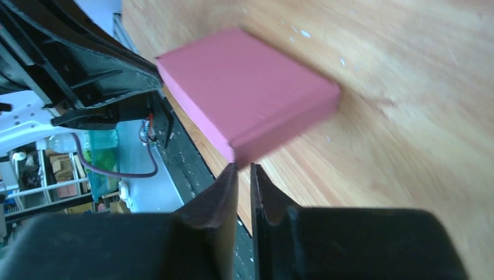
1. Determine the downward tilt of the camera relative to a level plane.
37°.
